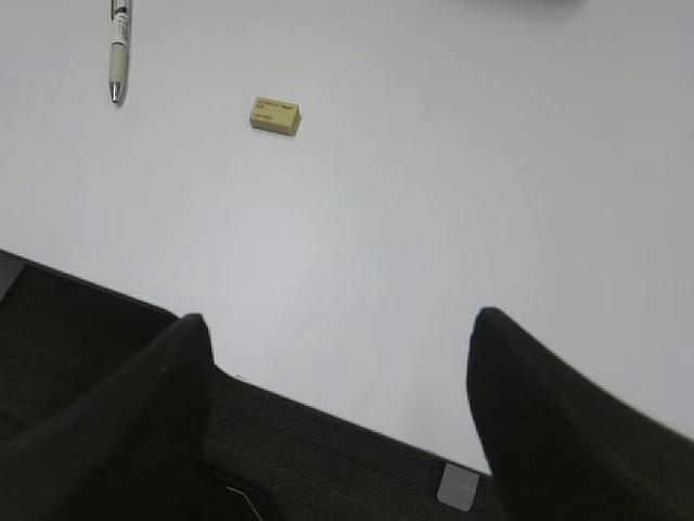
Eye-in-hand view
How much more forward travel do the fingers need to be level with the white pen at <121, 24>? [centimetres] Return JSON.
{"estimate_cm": 36.1}
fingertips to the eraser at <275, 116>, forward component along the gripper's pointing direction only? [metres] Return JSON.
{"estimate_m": 0.287}
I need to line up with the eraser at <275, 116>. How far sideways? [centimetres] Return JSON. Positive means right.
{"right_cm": -4.3}
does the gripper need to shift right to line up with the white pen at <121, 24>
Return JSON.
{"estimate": false}
